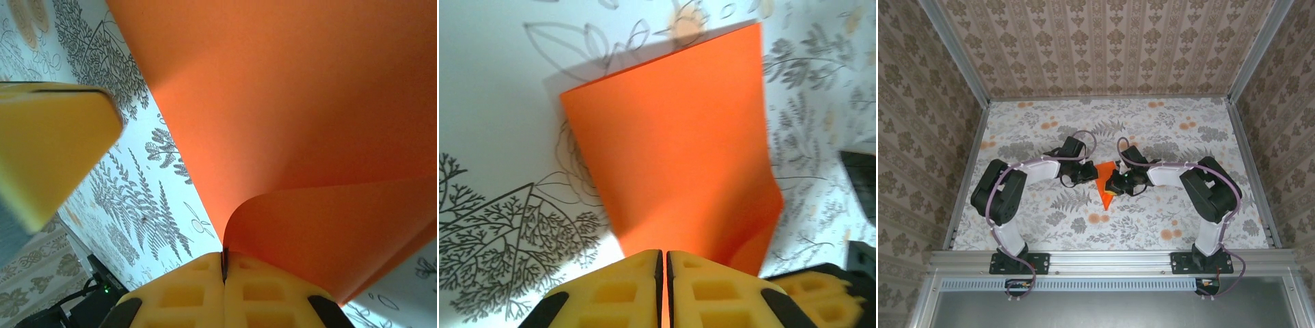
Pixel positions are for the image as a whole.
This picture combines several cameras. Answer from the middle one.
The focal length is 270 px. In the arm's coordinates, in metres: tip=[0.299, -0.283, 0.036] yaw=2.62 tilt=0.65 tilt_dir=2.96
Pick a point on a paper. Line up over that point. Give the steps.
Paper: at (678, 150)
Going straight down, the gripper lands at: (634, 237)
Error right in the picture ~ 0.022 m
Error up in the picture ~ 0.034 m
Picture right, in the arm's axes = (cos(yaw), sin(yaw)) = (cos(2.62), sin(2.62)) = (-0.867, 0.498)
Picture up, in the arm's axes = (-sin(yaw), cos(yaw)) = (-0.498, -0.867)
Move = error right * picture right + error up * picture up = 0.022 * (-0.867, 0.498) + 0.034 * (-0.498, -0.867) = (-0.036, -0.019) m
Target = tip + move = (0.299, -0.283) + (-0.036, -0.019) = (0.263, -0.302) m
Length of the move = sqrt((-0.036)**2 + (-0.019)**2) = 0.041 m
Already lined up (within 0.02 m)? 0.041 >= 0.02, so no
